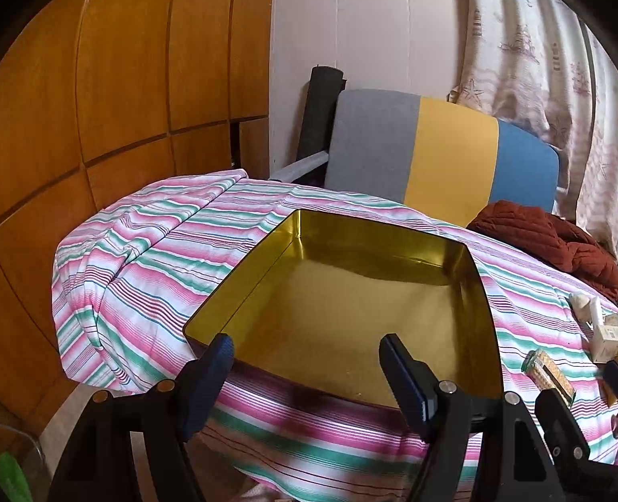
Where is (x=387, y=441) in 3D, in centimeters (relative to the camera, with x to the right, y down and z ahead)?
(6.4, 15.2, 14.7)

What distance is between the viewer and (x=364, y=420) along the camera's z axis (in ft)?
0.52

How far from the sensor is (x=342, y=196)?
22.42 inches

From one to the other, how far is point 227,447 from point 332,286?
223mm

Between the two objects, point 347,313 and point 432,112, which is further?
point 432,112

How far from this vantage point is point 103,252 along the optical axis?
312 mm

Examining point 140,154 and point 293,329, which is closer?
point 293,329

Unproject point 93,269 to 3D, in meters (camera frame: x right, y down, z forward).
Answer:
(-0.343, 0.021, 0.280)

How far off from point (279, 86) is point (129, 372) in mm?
1547

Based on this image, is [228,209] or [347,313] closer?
[347,313]

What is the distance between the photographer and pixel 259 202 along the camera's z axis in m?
0.54

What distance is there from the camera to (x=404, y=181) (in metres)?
0.97

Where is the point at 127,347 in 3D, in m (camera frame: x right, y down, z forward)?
(-0.215, 0.109, 0.216)

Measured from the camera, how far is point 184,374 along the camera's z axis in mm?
73

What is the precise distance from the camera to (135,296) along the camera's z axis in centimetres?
27.2

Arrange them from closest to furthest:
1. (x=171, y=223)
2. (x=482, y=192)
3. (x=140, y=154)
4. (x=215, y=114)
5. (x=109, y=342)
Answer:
(x=109, y=342) < (x=171, y=223) < (x=140, y=154) < (x=482, y=192) < (x=215, y=114)

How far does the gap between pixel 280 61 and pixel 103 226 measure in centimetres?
133.0

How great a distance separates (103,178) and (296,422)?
847mm

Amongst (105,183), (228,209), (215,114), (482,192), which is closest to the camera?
(228,209)

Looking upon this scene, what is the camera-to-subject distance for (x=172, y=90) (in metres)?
0.69

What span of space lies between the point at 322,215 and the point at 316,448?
1.029 ft

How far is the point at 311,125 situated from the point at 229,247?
99.4 cm

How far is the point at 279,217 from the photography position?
46.3 cm
